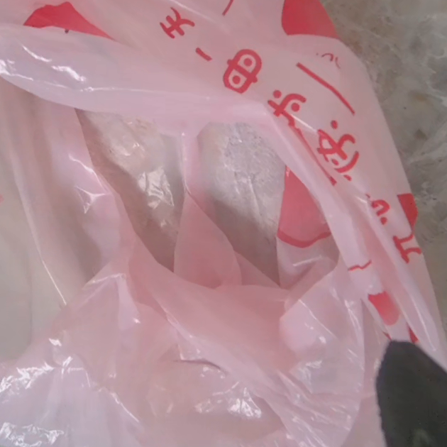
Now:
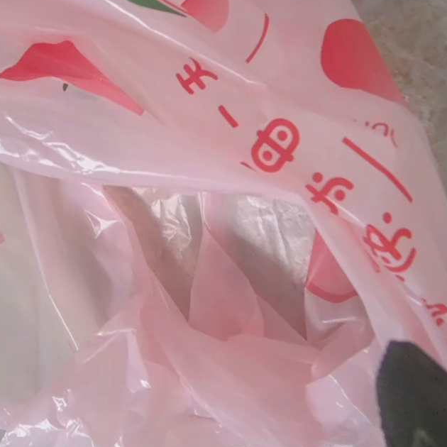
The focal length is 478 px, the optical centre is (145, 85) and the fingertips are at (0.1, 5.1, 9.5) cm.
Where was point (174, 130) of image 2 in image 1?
[160, 60]
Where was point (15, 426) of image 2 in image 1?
[12, 372]
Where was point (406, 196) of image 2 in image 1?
[349, 109]
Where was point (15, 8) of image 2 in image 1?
out of view
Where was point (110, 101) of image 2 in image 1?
[107, 40]
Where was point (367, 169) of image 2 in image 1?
[317, 87]
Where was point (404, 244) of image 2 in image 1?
[348, 147]
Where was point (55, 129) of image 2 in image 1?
[62, 55]
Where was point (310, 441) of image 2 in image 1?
[284, 365]
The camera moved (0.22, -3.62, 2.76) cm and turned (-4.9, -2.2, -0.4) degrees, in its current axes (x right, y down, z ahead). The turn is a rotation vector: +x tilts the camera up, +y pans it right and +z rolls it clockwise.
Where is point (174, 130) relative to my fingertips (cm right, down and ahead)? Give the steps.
Same point in image 1: (160, 60)
Lens distortion: small
With the camera's turn undone = (160, 60) rotated by (4.9, 2.2, 0.4) degrees = (179, 19)
Disparity in y = 19 - 130 = -111 px
Pixels from centre = 19 - 85 = -66 px
Depth = (focal length * move down - pixels from centre * move ahead) / disparity = (478 * (-3.62) - (-66) * 2.76) / (-111) = (-1730.36 - (-182.16)) / (-111) = -1548.2 / (-111) = 13.9 cm
Right of the camera = (x - centre x) * depth / focal length = (174 - 145) * 13.9 / 478 = 0.8 cm
Down from the camera = (y - centre y) * depth / focal length = (130 - 85) * 13.9 / 478 = 1.3 cm
From the fingertips = (right, down, depth) - fingertips = (0.8, 1.3, 13.9) - (0.1, 5.1, 9.5) = (0.7, -3.8, 4.4) cm
Between the fingers? no
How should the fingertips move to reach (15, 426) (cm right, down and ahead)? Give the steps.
Same point in image 1: (12, 372)
Lens distortion: small
With the camera's turn undone = (12, 372) rotated by (4.9, 2.2, 0.4) degrees = (35, 316)
Disparity in y = 316 - 426 = -110 px
Pixels from centre = 316 - 85 = 231 px
Depth = (focal length * move down - pixels from centre * move ahead) / disparity = (478 * (-3.62) - 231 * 2.76) / (-110) = (-1730.36 - 637.56) / (-110) = -2367.92 / (-110) = 21.5 cm
Right of the camera: about -5.9 cm
Down from the camera: about 14.3 cm
From the fingertips = (right, down, depth) - fingertips = (-5.9, 14.3, 21.5) - (0.1, 5.1, 9.5) = (-6.0, 9.2, 12.0) cm
Between the fingers? no
